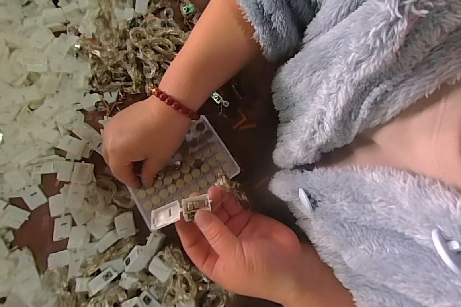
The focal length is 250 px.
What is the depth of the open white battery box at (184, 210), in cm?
24.0
